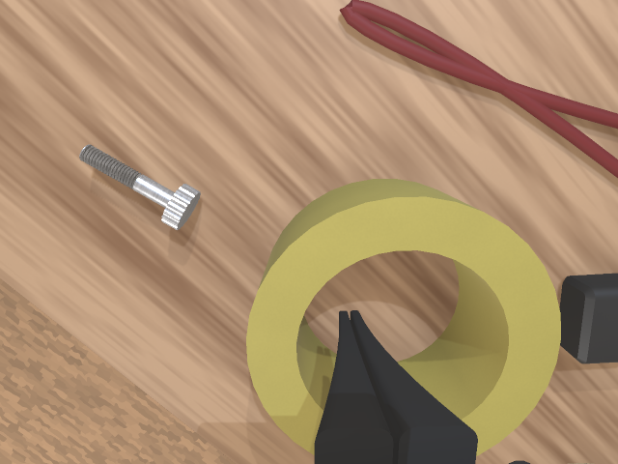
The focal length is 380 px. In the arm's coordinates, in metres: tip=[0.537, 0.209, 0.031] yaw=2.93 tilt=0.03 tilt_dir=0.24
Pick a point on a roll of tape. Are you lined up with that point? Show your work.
Roll of tape: at (477, 343)
Where the gripper would land: (338, 264)
Offset right in the picture ≈ 0.056 m
Offset up in the picture ≈ -0.026 m
Picture right, in the arm's axes = (cos(yaw), sin(yaw)) = (cos(2.93), sin(2.93)) = (-0.978, 0.210)
Picture up, in the arm's axes = (-sin(yaw), cos(yaw)) = (-0.210, -0.978)
Move = offset right * picture right + offset up * picture up = 0.056 * (-0.978, 0.210) + (-0.026) * (-0.210, -0.978) = (-0.049, 0.037) m
Target = tip + move = (0.537, 0.209) + (-0.049, 0.037) = (0.488, 0.246) m
Length of the move = sqrt((-0.049)^2 + 0.037^2) = 0.061 m
Lined up (within 0.02 m)? 0.061 >= 0.02, so no
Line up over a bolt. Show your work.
Bolt: at (172, 201)
Where the gripper would land: (338, 264)
Offset right in the picture ≈ -0.069 m
Offset up in the picture ≈ 0.034 m
Picture right, in the arm's axes = (cos(yaw), sin(yaw)) = (cos(2.93), sin(2.93)) = (-0.978, 0.210)
Picture up, in the arm's axes = (-sin(yaw), cos(yaw)) = (-0.210, -0.978)
Move = offset right * picture right + offset up * picture up = -0.069 * (-0.978, 0.210) + 0.034 * (-0.210, -0.978) = (0.060, -0.048) m
Target = tip + move = (0.537, 0.209) + (0.060, -0.048) = (0.597, 0.161) m
Length of the move = sqrt(0.060^2 + (-0.048)^2) = 0.077 m
Lined up before moving (within 0.02 m)? 0.077 >= 0.02, so no
